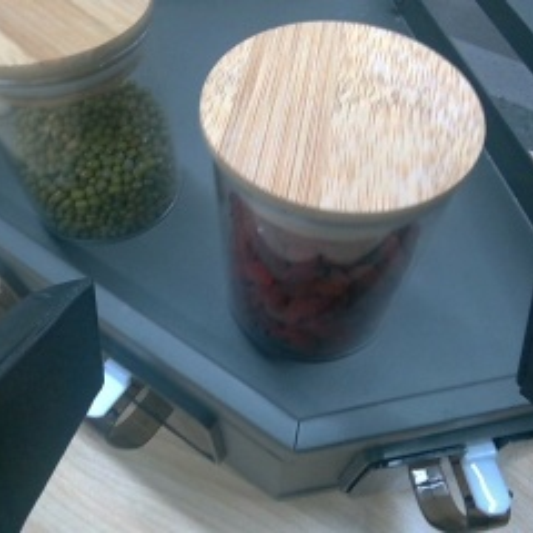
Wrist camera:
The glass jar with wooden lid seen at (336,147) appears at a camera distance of 10.8 cm.
